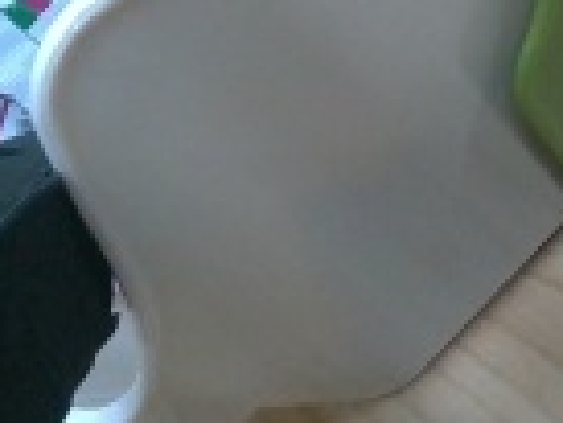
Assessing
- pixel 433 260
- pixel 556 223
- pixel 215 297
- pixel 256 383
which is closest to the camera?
pixel 215 297

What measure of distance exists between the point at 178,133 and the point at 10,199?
17 mm

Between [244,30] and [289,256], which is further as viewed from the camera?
[289,256]

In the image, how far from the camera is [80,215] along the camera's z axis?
0.281 feet

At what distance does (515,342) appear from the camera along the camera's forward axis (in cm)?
17.2

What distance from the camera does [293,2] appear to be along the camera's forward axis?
8.5 centimetres

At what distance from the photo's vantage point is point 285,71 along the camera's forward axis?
8.9 centimetres

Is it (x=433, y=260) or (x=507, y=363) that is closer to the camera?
(x=433, y=260)

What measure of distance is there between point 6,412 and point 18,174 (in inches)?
0.79

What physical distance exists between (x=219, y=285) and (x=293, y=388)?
0.04 meters

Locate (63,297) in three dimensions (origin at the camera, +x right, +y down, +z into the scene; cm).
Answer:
(-1.9, 0.8, 8.5)

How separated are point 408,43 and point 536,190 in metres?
0.07

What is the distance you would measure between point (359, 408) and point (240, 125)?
9.6cm

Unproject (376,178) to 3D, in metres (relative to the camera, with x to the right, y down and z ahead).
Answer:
(0.012, -0.004, 0.113)

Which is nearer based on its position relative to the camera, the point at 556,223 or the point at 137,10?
the point at 137,10

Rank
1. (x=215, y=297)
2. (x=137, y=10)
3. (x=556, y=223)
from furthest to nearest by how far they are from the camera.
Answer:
(x=556, y=223)
(x=215, y=297)
(x=137, y=10)

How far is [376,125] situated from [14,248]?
45mm

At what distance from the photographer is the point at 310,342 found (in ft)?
0.43

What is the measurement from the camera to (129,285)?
94 mm

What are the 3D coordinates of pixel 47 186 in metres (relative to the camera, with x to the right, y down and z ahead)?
(-0.020, -0.002, 0.080)

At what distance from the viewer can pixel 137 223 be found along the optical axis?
0.291 ft

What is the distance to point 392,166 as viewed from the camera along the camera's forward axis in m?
0.11

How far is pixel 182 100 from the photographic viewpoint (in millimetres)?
84
